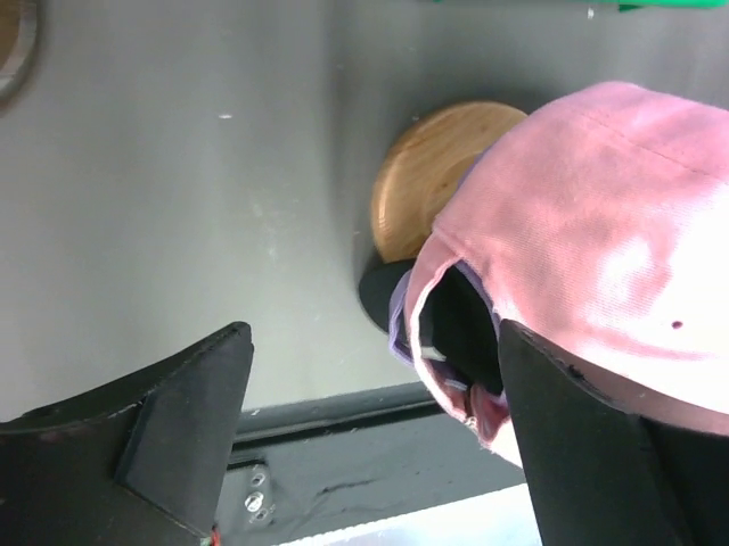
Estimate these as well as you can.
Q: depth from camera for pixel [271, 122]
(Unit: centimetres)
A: Around 29.2 cm.
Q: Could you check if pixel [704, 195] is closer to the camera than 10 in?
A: Yes.
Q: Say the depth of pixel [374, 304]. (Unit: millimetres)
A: The depth is 344 mm.
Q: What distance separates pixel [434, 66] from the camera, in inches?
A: 12.2 in, roughly.
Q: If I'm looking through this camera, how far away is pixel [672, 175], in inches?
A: Close to 5.8 in.
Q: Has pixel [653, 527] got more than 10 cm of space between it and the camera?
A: No.
